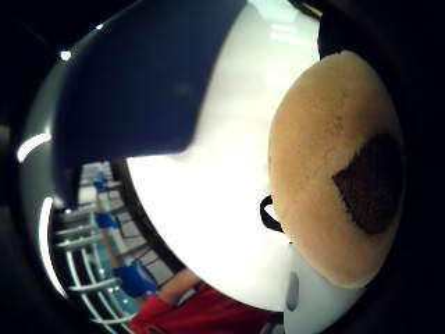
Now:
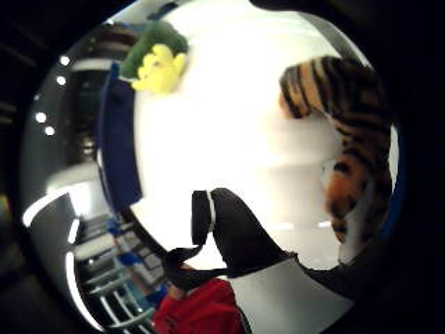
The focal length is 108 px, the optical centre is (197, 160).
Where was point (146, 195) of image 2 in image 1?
[223, 156]
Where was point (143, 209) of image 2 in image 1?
[179, 187]
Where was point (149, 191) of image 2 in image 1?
[250, 147]
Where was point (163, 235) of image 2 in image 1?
[210, 252]
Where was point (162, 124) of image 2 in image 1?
out of view
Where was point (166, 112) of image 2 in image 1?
out of view
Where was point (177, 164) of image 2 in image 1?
out of view
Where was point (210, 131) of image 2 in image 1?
out of view
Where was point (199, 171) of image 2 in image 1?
out of view
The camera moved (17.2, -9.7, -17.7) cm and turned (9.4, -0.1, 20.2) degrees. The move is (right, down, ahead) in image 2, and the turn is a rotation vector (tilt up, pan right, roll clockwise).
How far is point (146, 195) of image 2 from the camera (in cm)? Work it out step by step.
Match in image 1: (223, 156)
Lens distortion: too large to triangulate
Estimated depth ≈ 28.2 cm
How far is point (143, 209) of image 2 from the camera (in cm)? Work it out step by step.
Match in image 1: (179, 187)
Lens distortion: too large to triangulate
Estimated depth ≈ 31.5 cm
